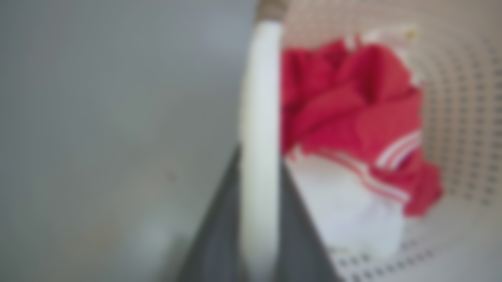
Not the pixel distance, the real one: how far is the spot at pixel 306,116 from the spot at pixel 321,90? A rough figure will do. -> 3 centimeters
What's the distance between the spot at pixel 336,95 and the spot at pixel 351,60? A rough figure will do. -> 4 centimeters
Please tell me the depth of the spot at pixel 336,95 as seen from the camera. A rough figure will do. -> 17 centimeters
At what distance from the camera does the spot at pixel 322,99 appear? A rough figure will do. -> 17 centimeters
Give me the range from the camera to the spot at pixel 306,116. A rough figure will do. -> 17 centimeters
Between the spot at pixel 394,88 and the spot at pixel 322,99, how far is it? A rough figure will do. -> 6 centimeters
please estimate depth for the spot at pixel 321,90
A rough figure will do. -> 18 centimeters
